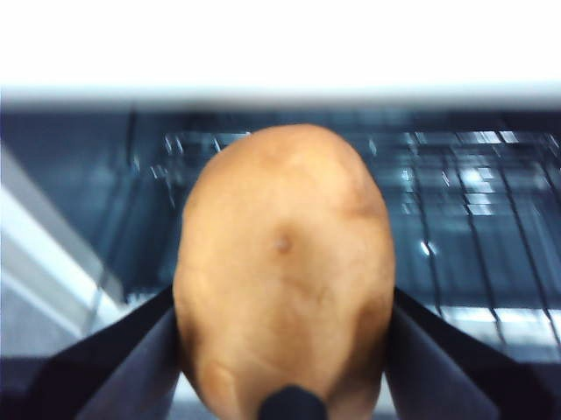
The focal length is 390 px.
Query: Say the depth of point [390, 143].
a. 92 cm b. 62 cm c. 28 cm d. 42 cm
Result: c
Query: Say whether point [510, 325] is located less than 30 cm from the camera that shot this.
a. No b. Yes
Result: b
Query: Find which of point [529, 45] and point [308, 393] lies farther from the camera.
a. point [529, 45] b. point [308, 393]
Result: a
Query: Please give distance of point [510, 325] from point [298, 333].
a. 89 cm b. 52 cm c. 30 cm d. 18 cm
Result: d
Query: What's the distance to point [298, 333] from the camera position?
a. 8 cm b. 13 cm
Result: a
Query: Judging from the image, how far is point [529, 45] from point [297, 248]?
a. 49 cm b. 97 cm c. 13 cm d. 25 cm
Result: c
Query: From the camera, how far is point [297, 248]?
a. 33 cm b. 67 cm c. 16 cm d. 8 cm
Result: d
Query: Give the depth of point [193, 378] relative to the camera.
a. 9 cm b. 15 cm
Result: a
